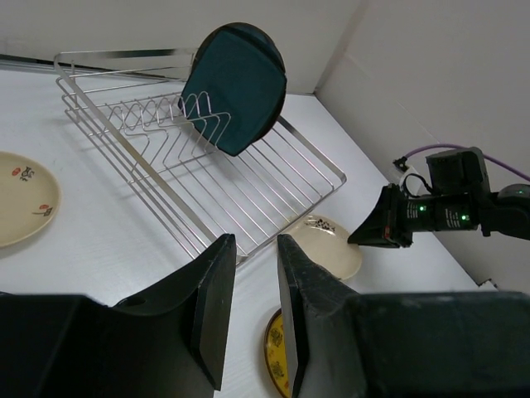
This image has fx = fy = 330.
(1) what's the side-to-side gap from the fingers to the dish rack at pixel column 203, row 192
Solution: That's 0.104 m left.
(2) sideways move needed to align with the gold plate at pixel column 30, row 191?
Solution: I'd say 0.303 m left.
(3) how far forward along the approach axis is the dish rack relative to the finger tips
Solution: Around 0.286 m to go.
